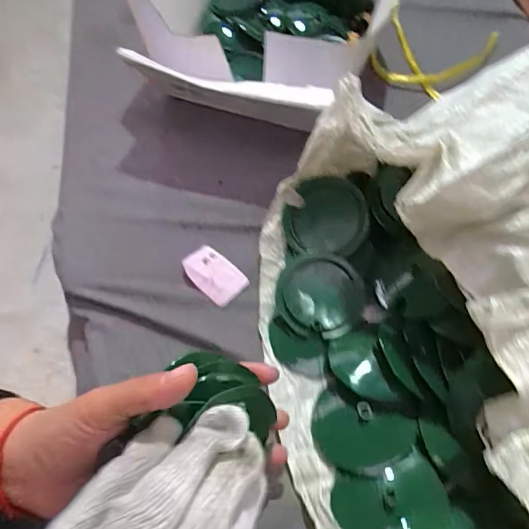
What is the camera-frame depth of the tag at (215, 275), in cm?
39.0
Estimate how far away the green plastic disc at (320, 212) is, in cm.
39.6
